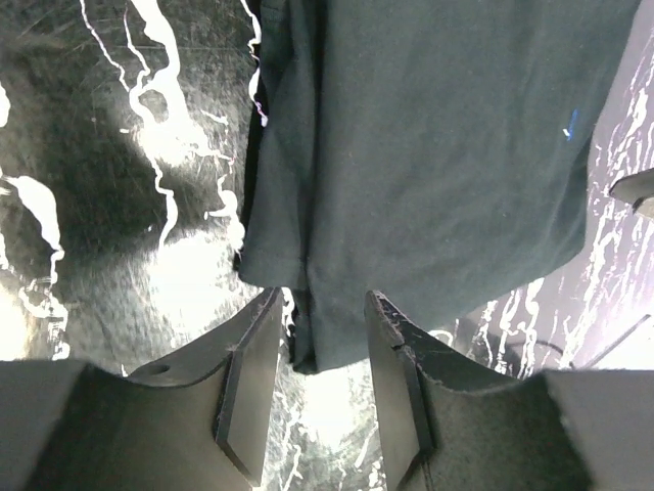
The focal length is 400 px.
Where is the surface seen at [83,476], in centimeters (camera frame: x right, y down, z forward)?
(-2.3, 2.1, 3.7)

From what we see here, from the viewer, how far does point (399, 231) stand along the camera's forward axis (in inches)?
8.09

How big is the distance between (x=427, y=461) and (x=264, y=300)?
75mm

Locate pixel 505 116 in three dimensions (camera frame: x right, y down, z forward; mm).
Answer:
(101, -76, 226)

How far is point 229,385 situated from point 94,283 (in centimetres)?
10.7

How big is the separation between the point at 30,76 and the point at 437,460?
15.8cm

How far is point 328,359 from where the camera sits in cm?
22.1

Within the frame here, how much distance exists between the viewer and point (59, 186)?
0.461 ft

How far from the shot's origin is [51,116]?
0.133m

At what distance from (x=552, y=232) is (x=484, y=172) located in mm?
100

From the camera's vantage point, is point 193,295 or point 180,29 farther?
point 193,295

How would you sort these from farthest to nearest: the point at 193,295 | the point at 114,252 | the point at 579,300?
the point at 579,300 → the point at 193,295 → the point at 114,252

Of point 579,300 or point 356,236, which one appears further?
point 579,300

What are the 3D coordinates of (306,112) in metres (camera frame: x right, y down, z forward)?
(-0.009, -0.056, 0.161)

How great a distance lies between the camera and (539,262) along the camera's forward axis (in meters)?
0.284

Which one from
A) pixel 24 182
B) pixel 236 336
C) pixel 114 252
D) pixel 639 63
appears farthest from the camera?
pixel 639 63

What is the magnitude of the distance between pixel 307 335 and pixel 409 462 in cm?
14.6

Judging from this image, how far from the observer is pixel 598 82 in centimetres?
26.4

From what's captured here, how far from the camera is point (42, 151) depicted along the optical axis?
0.135 metres

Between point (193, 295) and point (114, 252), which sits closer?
point (114, 252)

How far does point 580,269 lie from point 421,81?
364mm

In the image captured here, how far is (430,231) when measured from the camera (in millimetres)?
215

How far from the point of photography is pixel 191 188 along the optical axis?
0.550ft
